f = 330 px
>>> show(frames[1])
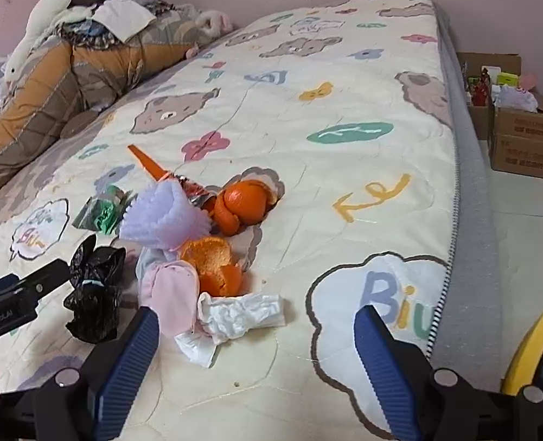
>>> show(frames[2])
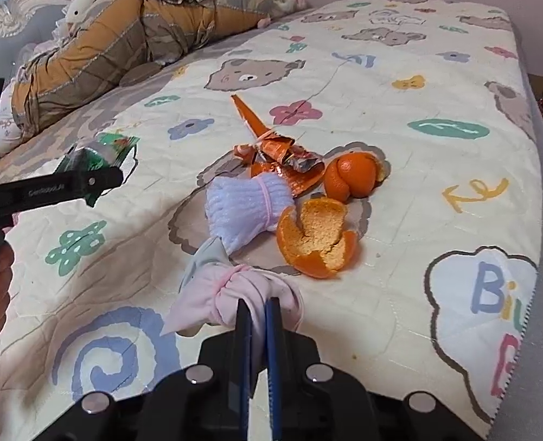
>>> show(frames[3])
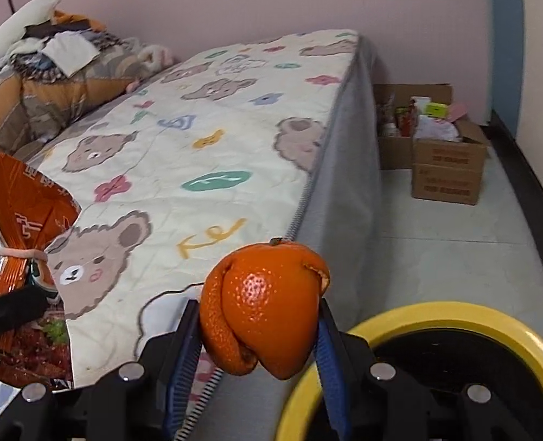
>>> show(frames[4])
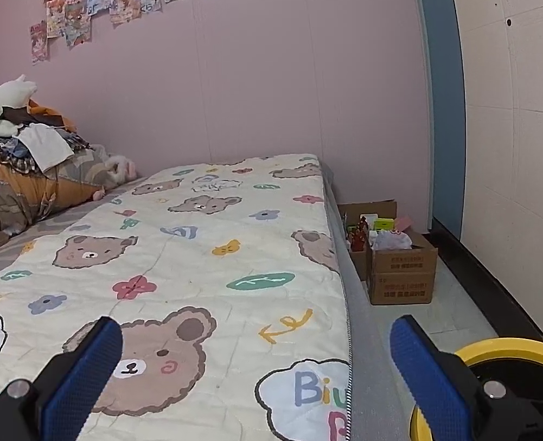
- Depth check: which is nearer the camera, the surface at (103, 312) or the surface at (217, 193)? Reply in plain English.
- the surface at (103, 312)
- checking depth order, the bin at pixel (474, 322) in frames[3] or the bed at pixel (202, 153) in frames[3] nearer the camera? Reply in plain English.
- The bin is nearer the lens.
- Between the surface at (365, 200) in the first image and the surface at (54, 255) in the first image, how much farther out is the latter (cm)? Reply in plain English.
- 11.8 centimeters, approximately.
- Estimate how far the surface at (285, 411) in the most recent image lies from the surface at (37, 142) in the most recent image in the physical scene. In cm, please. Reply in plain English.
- It comes to 145.4 centimeters.
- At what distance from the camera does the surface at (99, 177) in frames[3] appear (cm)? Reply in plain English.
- Estimated at 62.9 centimeters.
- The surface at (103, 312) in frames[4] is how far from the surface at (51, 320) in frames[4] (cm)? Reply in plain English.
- Roughly 9.8 centimeters.
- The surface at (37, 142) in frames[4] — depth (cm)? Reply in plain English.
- 116.1 centimeters.
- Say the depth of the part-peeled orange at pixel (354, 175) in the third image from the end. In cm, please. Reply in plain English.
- 30.4 centimeters or so.
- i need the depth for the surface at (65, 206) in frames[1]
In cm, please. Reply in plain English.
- About 51.7 centimeters.
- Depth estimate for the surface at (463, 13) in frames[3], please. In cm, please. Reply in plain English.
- 112.0 centimeters from the camera.
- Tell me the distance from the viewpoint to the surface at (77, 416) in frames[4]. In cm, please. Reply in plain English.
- 6.8 centimeters.
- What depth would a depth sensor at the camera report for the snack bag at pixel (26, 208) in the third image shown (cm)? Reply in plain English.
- Roughly 14.4 centimeters from the viewpoint.
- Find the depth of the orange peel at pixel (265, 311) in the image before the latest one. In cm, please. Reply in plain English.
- Estimated at 9.9 centimeters.
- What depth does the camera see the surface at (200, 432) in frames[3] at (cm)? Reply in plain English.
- Close to 23.2 centimeters.
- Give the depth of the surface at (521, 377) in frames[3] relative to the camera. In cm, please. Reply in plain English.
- Roughly 22.9 centimeters.
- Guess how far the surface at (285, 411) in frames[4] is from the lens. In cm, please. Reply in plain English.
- Approximately 27.4 centimeters.
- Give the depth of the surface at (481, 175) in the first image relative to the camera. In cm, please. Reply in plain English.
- About 31.6 centimeters.
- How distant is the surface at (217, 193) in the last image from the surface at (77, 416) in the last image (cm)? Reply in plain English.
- The distance is about 112.5 centimeters.
